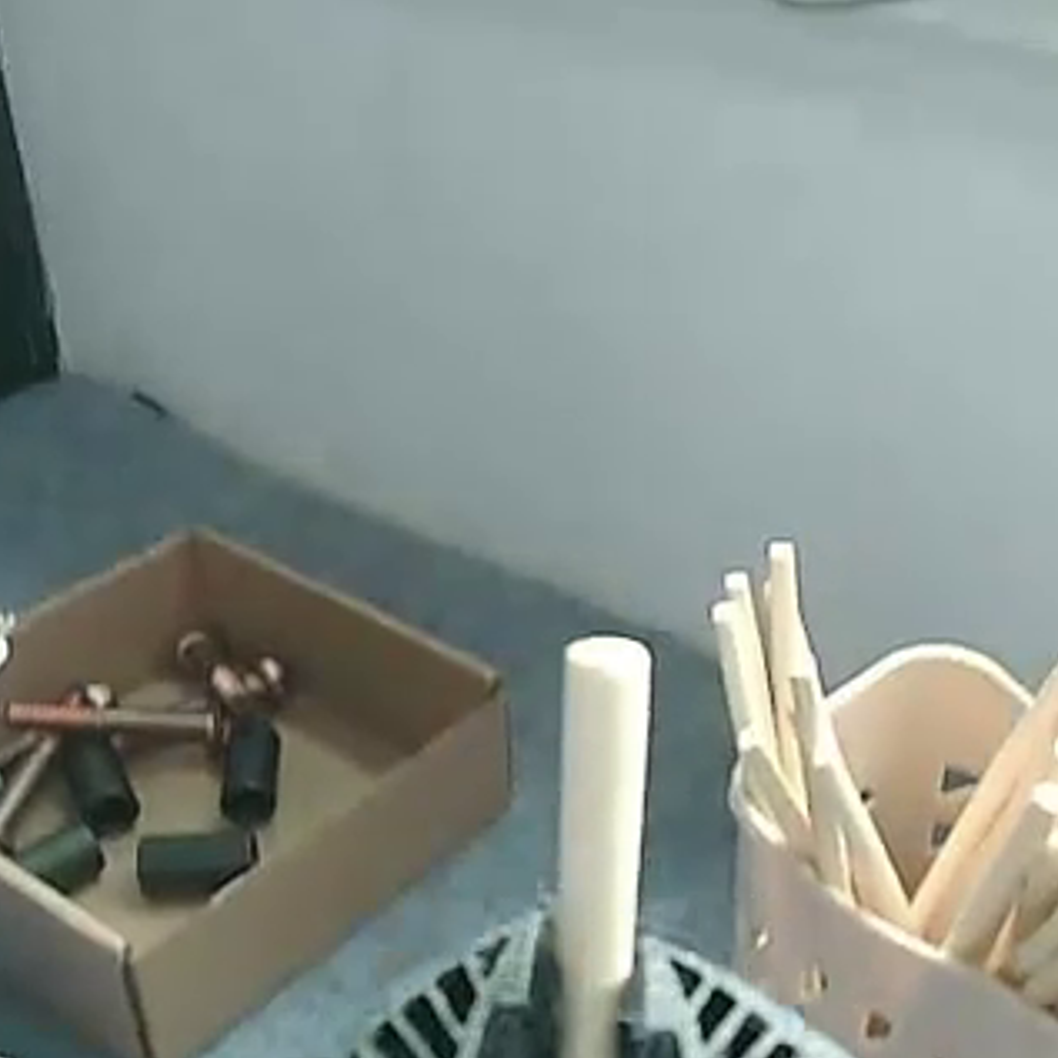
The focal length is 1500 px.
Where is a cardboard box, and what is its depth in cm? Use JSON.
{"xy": [395, 725], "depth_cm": 52.5}
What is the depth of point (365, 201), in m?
0.601
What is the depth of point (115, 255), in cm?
71.5
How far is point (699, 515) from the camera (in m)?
0.573
